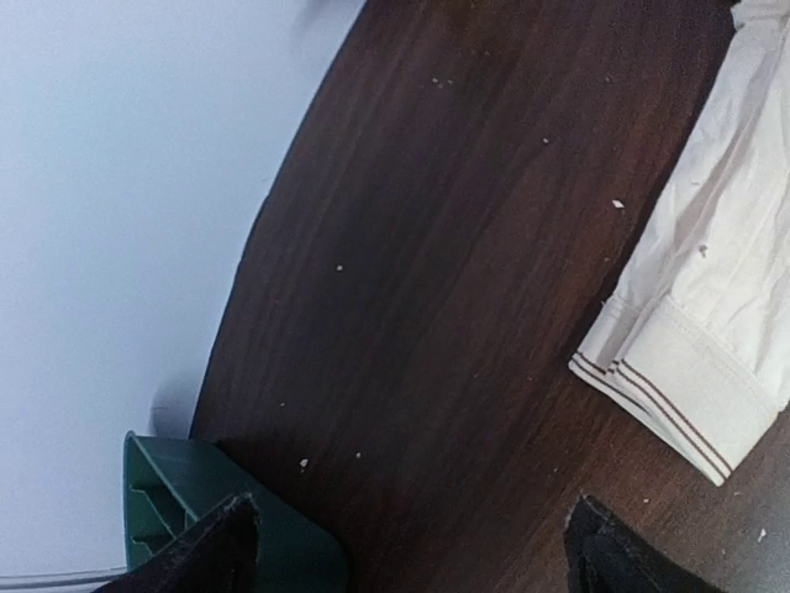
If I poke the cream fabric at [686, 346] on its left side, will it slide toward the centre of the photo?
no
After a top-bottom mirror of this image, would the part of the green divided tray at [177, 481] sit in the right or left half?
left
